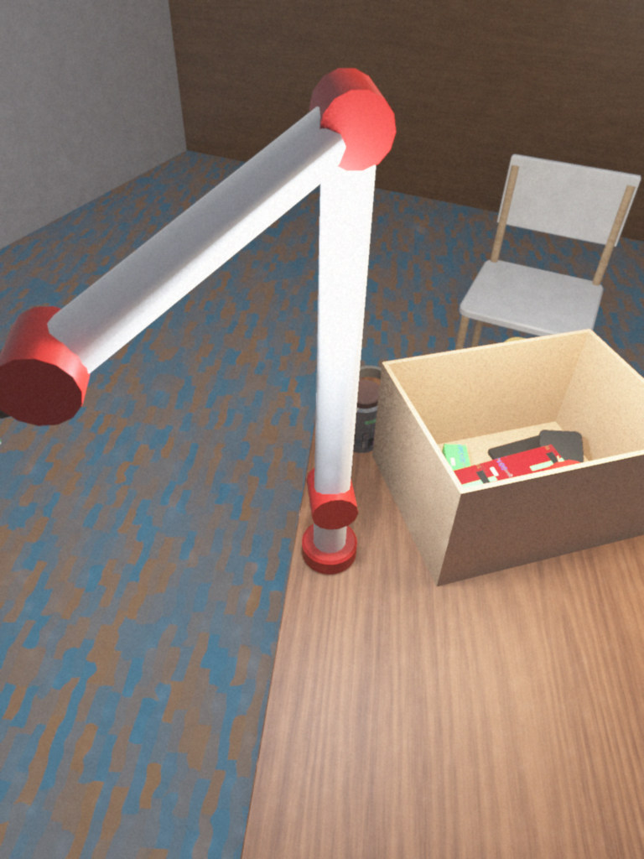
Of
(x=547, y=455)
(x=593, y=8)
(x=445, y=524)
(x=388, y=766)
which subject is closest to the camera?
(x=388, y=766)

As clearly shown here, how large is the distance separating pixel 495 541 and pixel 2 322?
263.8cm

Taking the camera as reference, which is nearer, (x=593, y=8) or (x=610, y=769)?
(x=610, y=769)

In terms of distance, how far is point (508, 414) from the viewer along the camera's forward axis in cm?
120.2

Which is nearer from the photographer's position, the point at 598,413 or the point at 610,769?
the point at 610,769

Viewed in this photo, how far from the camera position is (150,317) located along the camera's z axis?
0.516 metres

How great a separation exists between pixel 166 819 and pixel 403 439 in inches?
41.50

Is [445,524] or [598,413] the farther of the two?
[598,413]

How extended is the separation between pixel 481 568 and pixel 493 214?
130.95 inches

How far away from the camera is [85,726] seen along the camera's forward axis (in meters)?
1.525

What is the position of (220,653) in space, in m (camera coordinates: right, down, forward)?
(-0.276, 0.607, 1.672)

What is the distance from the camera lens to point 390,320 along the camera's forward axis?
9.513ft

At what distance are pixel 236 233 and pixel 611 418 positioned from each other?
83.0 cm

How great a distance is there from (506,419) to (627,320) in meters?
2.112

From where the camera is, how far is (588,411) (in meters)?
1.152

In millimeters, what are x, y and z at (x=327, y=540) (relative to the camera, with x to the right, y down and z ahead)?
(8, 170, 948)

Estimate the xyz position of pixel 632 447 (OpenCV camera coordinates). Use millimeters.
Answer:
(530, 31, 1054)

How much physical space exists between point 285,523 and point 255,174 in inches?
61.91

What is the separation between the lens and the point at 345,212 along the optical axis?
23.50 inches

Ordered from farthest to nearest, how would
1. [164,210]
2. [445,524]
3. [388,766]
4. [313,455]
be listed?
[164,210] > [313,455] > [445,524] > [388,766]

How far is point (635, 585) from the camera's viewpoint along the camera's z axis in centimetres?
97.8

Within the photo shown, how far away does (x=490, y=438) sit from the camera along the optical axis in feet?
3.994

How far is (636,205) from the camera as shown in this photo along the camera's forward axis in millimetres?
3474
